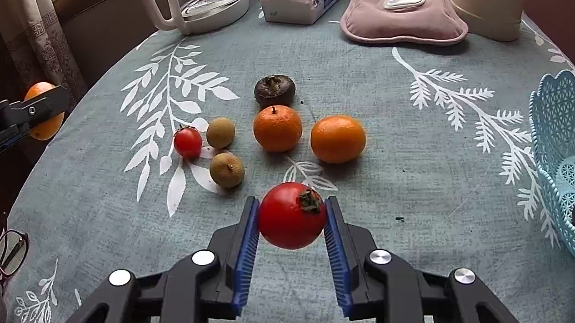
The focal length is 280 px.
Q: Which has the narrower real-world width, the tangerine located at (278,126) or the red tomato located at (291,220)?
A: red tomato
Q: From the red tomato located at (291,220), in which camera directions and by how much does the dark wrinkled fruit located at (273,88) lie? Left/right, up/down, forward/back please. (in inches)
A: 0.6 to the left / 3.0 up / 6.4 forward
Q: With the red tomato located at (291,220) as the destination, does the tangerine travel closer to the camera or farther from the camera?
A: closer
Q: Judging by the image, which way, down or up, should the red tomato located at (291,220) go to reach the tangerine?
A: up
